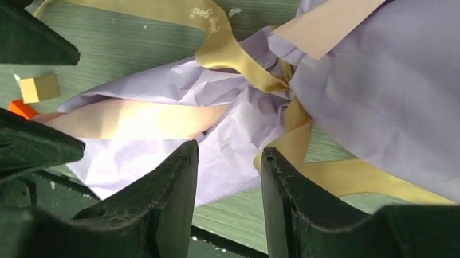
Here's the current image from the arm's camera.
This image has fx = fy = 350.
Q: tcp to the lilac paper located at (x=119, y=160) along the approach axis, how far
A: 5.5 cm
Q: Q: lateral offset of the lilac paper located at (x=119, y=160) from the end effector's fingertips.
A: left by 8.4 cm
